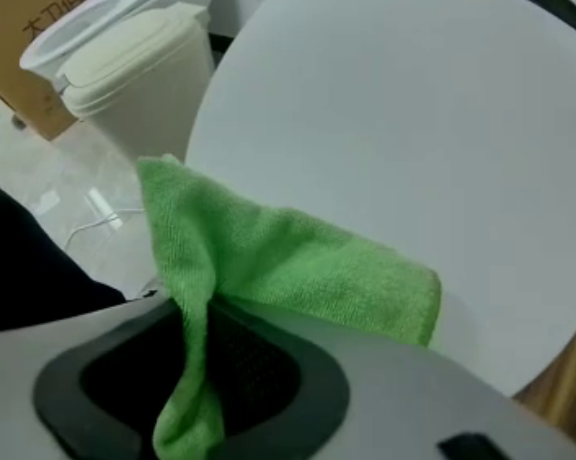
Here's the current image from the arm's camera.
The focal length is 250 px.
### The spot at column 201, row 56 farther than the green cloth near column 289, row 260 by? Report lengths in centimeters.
22.8

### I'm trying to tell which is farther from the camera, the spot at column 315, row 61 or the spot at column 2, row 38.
spot at column 2, row 38

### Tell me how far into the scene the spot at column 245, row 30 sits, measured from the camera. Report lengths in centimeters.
17.9

